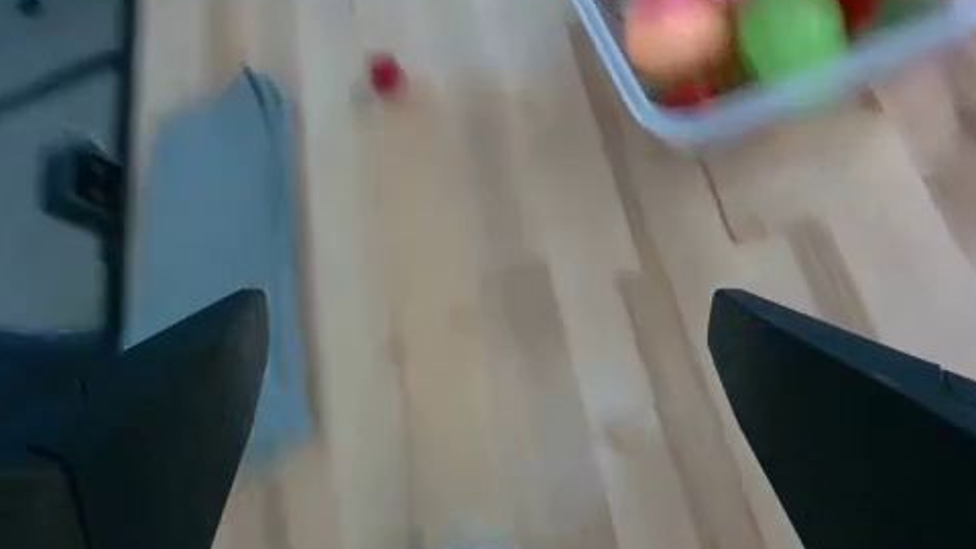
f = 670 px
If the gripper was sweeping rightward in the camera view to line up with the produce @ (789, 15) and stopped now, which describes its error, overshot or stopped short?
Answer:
stopped short
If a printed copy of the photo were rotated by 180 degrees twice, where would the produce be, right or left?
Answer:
right
